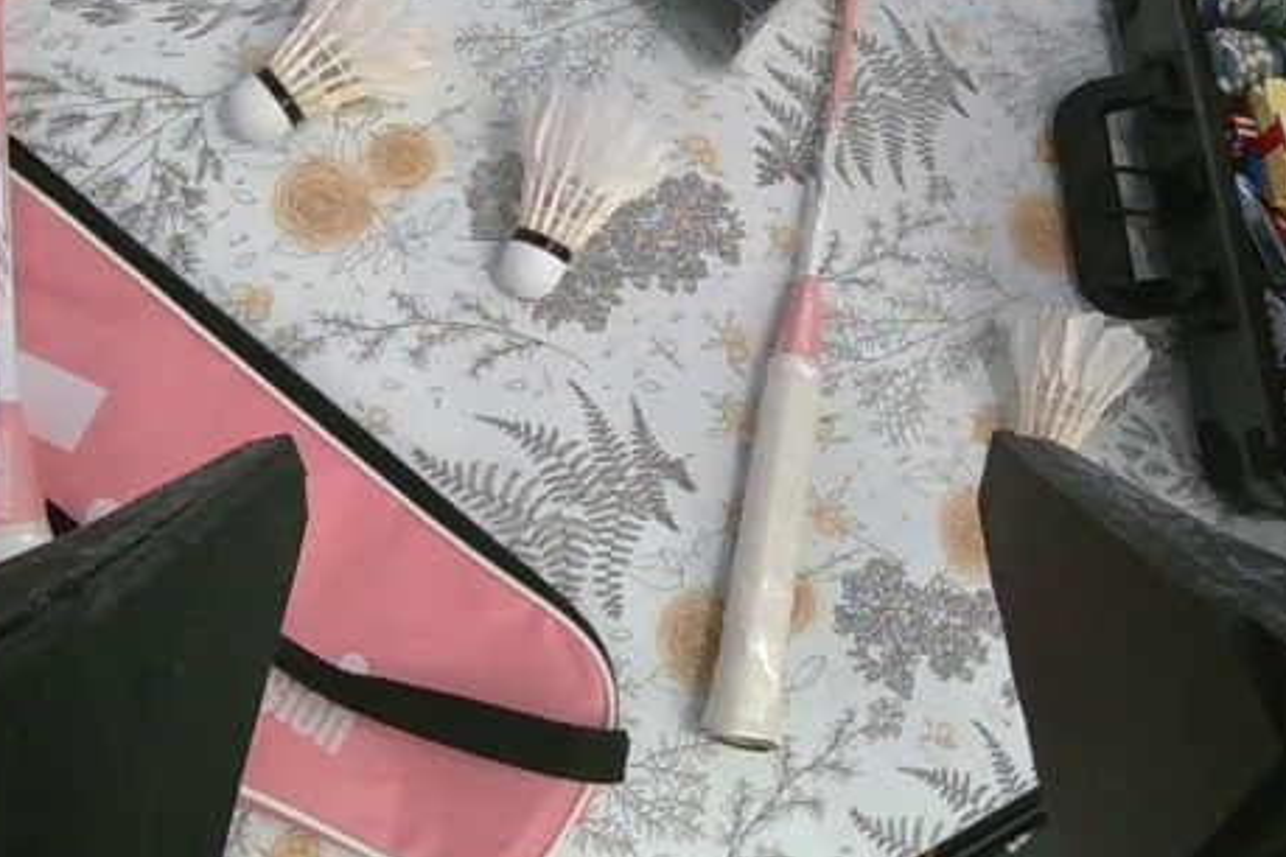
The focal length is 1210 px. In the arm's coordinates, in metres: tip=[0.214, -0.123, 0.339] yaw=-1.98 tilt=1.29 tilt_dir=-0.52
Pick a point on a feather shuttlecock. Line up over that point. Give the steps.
Feather shuttlecock: pixel (1080, 359)
Going straight down, the gripper lands at: (337, 682)
Error right in the image ≈ 0.315 m
Error up in the image ≈ 0.151 m
Image right, in the arm's axes = (cos(yaw), sin(yaw)) = (cos(-1.98), sin(-1.98)) = (-0.398, -0.917)
Image up, in the arm's axes = (-sin(yaw), cos(yaw)) = (0.917, -0.398)
Move = error right × image right + error up × image up = 0.315 × (-0.398, -0.917) + 0.151 × (0.917, -0.398) = (0.013, -0.349) m
Goal = tip + move = (0.214, -0.123) + (0.013, -0.349) = (0.227, -0.472) m
Distance to move = √(0.013² + (-0.349)²) = 0.349 m
Already lined up (within 0.02 m)? 0.349 ≥ 0.02, so no
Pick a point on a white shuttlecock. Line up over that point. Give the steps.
White shuttlecock: pixel (354, 57)
Going straight down, the gripper lands at: (337, 682)
Error right in the image ≈ -0.020 m
Error up in the image ≈ 0.237 m
Image right, in the arm's axes = (cos(yaw), sin(yaw)) = (cos(-1.98), sin(-1.98)) = (-0.398, -0.917)
Image up, in the arm's axes = (-sin(yaw), cos(yaw)) = (0.917, -0.398)
Move = error right × image right + error up × image up = -0.020 × (-0.398, -0.917) + 0.237 × (0.917, -0.398) = (0.225, -0.076) m
Goal = tip + move = (0.214, -0.123) + (0.225, -0.076) = (0.439, -0.199) m
Distance to move = √(0.225² + (-0.076)²) = 0.237 m
Already lined up (within 0.02 m)? 0.237 ≥ 0.02, so no
